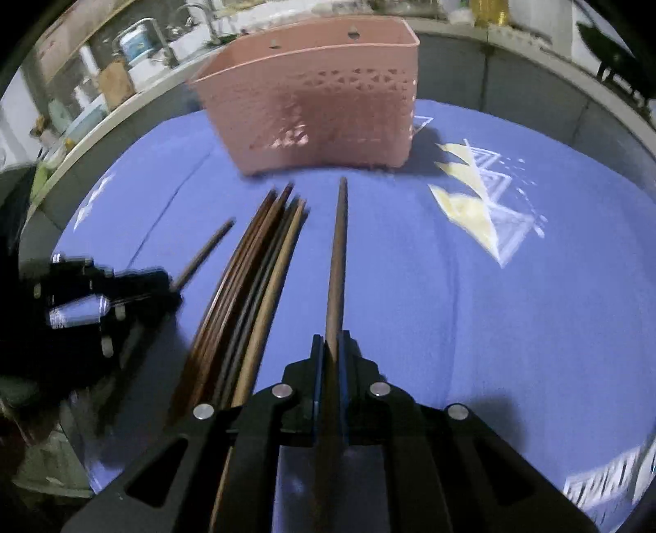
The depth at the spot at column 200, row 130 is 29.8 centimeters.
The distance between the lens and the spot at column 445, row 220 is 15.3 centimeters.
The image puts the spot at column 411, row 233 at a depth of 15.2 centimeters.
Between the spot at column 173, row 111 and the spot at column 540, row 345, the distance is 86.8 centimeters.
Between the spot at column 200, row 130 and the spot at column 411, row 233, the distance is 35.1 centimeters.
